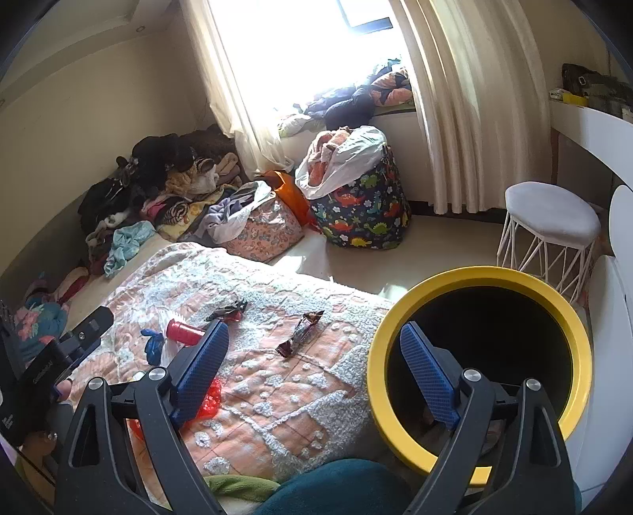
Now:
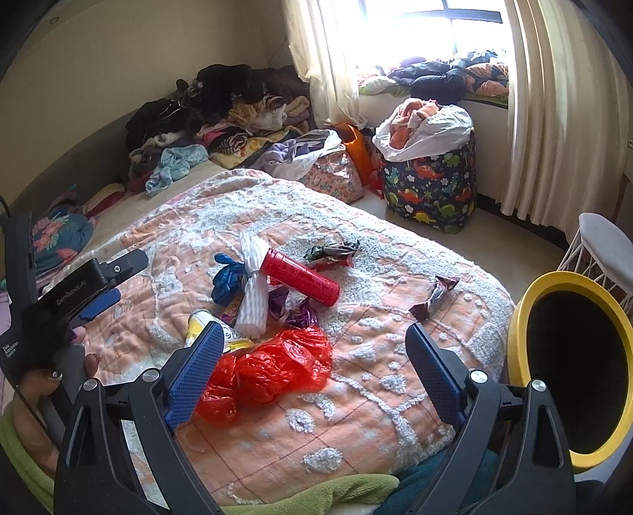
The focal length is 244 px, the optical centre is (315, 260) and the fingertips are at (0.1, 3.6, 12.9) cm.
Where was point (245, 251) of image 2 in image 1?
[161, 324]
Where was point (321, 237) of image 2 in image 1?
[222, 299]
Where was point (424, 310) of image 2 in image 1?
[288, 347]
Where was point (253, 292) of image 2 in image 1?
[165, 354]
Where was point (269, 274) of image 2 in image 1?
[174, 339]
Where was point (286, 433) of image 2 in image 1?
[194, 448]
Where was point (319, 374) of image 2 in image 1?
[210, 405]
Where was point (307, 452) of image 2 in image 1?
[206, 460]
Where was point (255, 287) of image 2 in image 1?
[167, 350]
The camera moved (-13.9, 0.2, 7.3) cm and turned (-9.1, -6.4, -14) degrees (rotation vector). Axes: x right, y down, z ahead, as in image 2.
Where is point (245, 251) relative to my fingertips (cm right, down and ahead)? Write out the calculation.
Match in image 1: (161, 324)
Lens distortion: too large to triangulate
Depth by eye ≈ 30.0 cm
Right of the camera ≈ -8.9 cm
Down from the camera ≈ -1.1 cm
Offset = (right, down, depth) - fingertips = (-8.9, -1.1, 30.0) - (0.1, 3.6, 12.9) = (-9.0, -4.7, 17.1) cm
Would closing now pinch that exact spot? no
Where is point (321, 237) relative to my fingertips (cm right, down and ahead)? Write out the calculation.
Match in image 1: (222, 299)
Lens distortion: too large to triangulate
Depth by eye ≈ 37.5 cm
Right of the camera = (x - centre x) · depth / focal length = (321 - 315) · 37.5 / 244 = 0.9 cm
Down from the camera = (y - centre y) · depth / focal length = (237 - 260) · 37.5 / 244 = -3.5 cm
Offset = (right, down, depth) - fingertips = (0.9, -3.5, 37.5) - (0.1, 3.6, 12.9) = (0.8, -7.1, 24.6) cm
Would closing now pinch that exact spot? no
